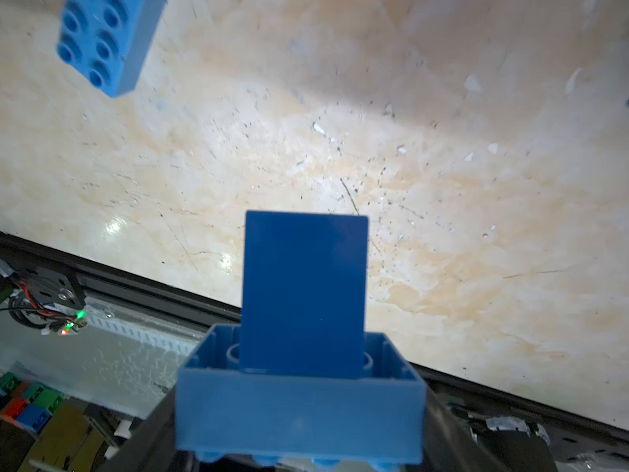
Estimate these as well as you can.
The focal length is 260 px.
**Find the depth of the dark-blue brick at column 306, row 294. Roughly is fine. Don't use digits.**
seven centimetres

**Give the depth of the light-blue brick at column 300, row 412 relative to the camera. Roughly is fine. Don't use digits.**
seven centimetres

**how far away is the point at column 308, row 284 from the camera in this shot
Roughly is fine. Don't use digits.**
seven centimetres

**Which object lies further away from the lens, the point at column 404, row 188 or the point at column 483, row 36?**
the point at column 404, row 188

**I need the actual distance from the light-blue brick at column 300, row 412 to the dark-blue brick at column 306, row 294, not the on-screen one. Roughly is fine. Don't use digits.**
three centimetres

**Taking depth into account, what's the distance between the point at column 404, row 188 and the point at column 466, row 39? Roughly is fine. Don't use digits.**
seven centimetres

**Along the viewing direction, how far away is the point at column 282, row 38? Roughly is fine. Don't use digits.**
thirteen centimetres

